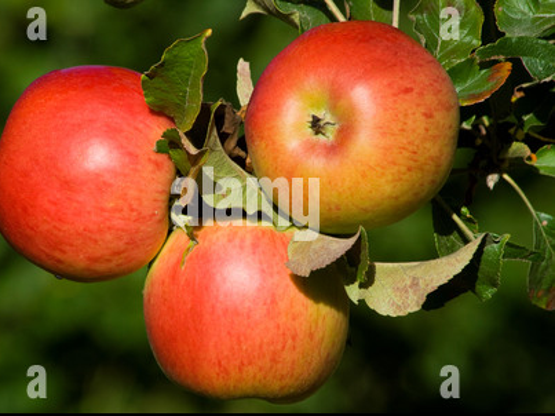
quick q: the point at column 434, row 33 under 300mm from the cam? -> no
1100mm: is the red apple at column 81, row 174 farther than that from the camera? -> no
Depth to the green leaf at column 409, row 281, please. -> 439mm
